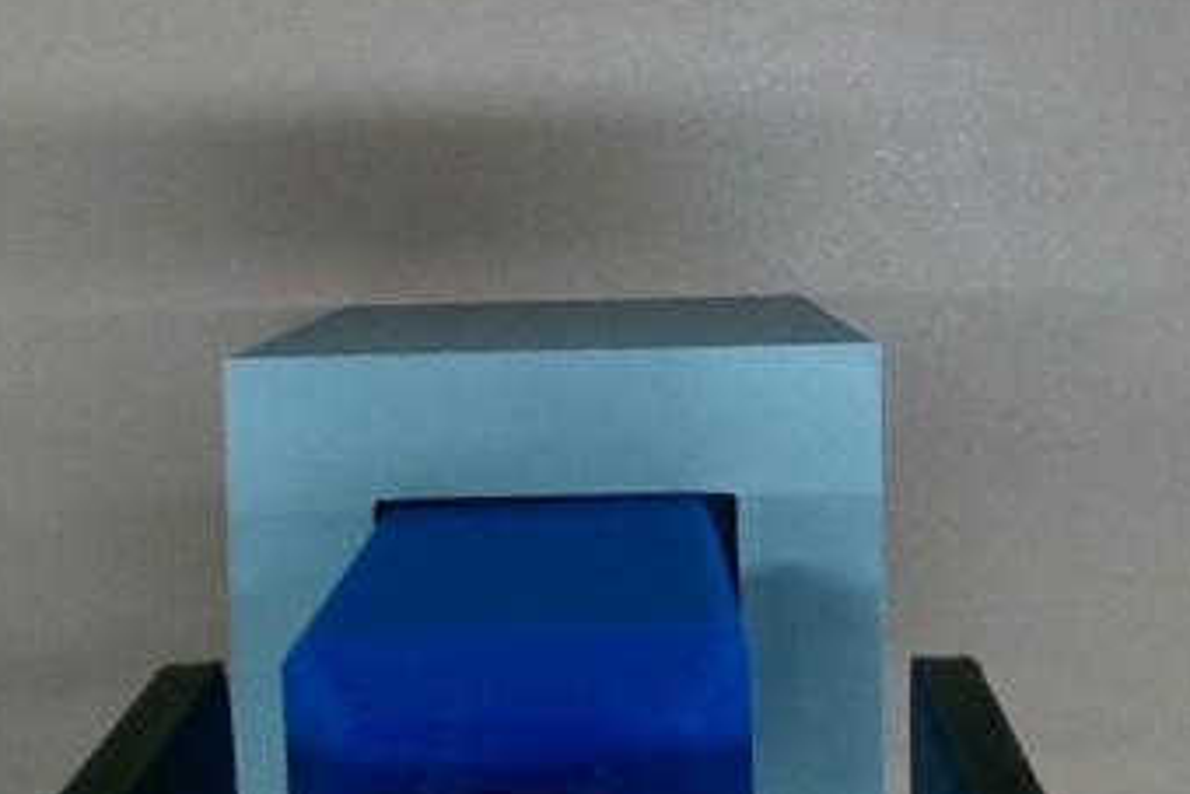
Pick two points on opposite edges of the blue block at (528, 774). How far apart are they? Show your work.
Actual size ≈ 4.5 cm
Edge pixels: (291, 782), (749, 767)
Size in pixels = √((749 − 291)² + (782 − 767)²) = 458 px
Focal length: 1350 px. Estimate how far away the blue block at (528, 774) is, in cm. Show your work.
Distance = focal length × actual size ÷ size in pixels = 1350 × 4.5 ÷ 458 = 13.3 cm
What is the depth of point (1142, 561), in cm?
26.9
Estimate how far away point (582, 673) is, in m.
0.13
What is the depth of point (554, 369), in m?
0.18
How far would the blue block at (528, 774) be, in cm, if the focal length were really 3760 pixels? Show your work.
Distance = focal length × actual size ÷ size in pixels = 3760 × 4.5 ÷ 458 = 36.9 cm
